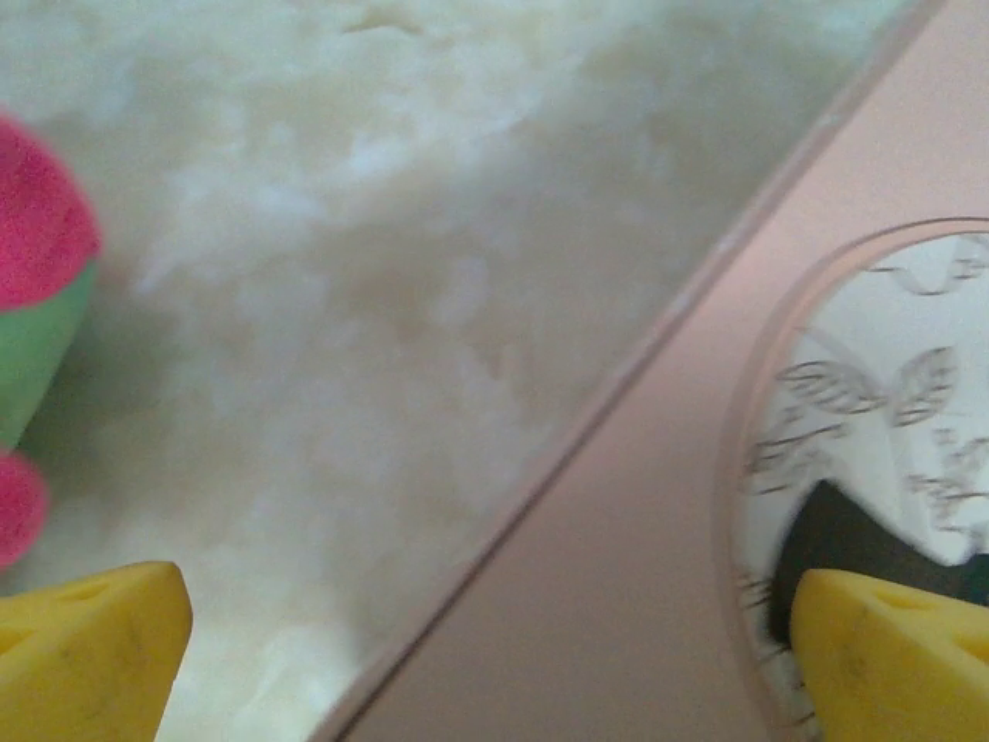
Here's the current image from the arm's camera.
Looking at this frame, how far are the fingertips from the plush toy @ 50,235? No need to be exact. -> 12 cm
